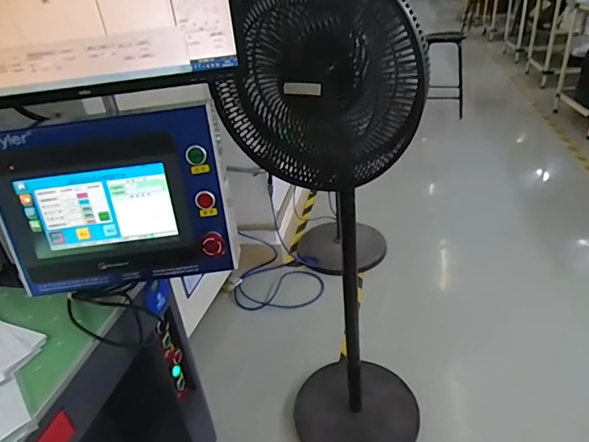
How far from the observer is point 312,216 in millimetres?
2453

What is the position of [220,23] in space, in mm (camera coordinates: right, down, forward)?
(-97, -257, 575)

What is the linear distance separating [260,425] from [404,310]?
677 mm

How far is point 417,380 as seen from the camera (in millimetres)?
1374

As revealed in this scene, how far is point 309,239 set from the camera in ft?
6.882

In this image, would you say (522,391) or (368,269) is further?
(368,269)

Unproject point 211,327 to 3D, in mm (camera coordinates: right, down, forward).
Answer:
(-339, 434, 1800)

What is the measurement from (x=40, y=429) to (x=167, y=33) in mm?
561

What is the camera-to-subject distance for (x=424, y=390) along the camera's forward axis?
134.5 cm

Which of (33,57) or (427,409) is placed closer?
(33,57)

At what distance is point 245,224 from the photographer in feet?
5.962

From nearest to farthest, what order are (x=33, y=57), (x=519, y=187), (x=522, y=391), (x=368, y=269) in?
1. (x=33, y=57)
2. (x=522, y=391)
3. (x=368, y=269)
4. (x=519, y=187)

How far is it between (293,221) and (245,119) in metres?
1.422

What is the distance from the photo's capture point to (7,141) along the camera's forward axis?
23.89 inches

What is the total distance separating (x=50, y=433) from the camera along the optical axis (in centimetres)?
61.5

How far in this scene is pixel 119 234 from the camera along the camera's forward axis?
0.698 meters

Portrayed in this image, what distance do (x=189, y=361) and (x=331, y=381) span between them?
21.12 inches

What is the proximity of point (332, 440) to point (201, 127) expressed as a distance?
1.034 metres

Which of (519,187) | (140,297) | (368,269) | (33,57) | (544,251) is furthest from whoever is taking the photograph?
(519,187)

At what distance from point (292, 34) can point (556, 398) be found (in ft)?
4.032

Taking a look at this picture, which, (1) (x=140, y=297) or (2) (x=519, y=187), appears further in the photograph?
(2) (x=519, y=187)

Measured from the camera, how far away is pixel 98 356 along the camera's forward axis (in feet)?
2.349

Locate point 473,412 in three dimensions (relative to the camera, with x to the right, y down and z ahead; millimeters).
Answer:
(509, 545, 1278)
